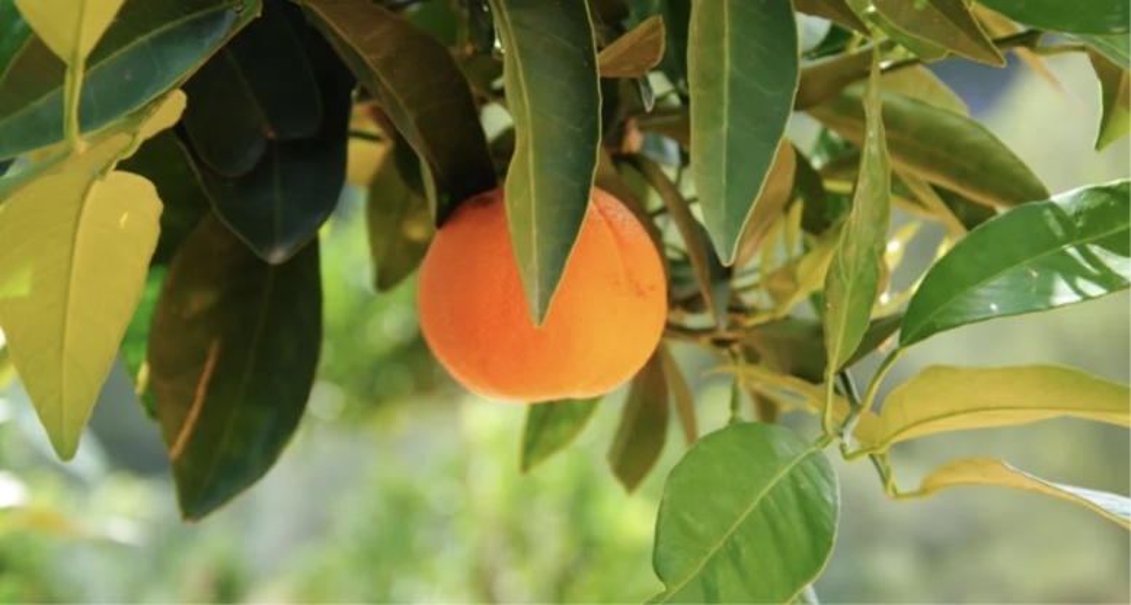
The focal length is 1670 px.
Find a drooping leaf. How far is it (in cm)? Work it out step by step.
Pixel: (859, 240)
Edge pixels: (830, 380), (876, 54)
Apparent span = sqrt((876 - 830)^2 + (380 - 54)^2) = 329 px
True span: about 9.4 cm
Depth = focal length * true span / apparent span = 1670 * 9.4 / 329 = 47.7 cm
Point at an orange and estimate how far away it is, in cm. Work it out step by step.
Pixel: (575, 319)
Edge pixels: (418, 304), (665, 307)
Apparent span = sqrt((665 - 418)^2 + (307 - 304)^2) = 247 px
True span: about 7.4 cm
Depth = focal length * true span / apparent span = 1670 * 7.4 / 247 = 50.0 cm
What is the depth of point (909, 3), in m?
0.458
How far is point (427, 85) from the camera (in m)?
0.513
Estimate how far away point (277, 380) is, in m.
0.610
